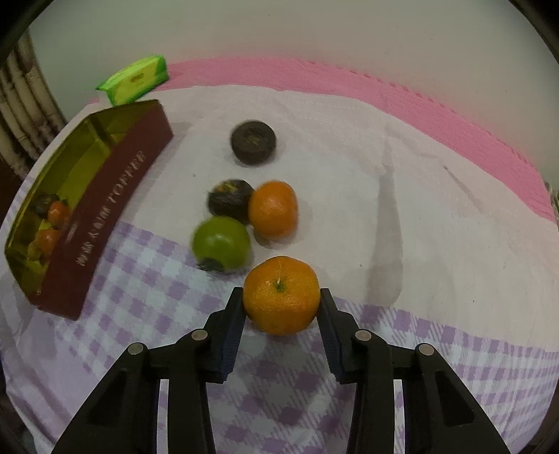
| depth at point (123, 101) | 28.9 centimeters |
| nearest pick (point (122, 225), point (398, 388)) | Point (398, 388) |
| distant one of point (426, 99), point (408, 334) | Point (426, 99) |
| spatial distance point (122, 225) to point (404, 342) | 26.4 centimeters |
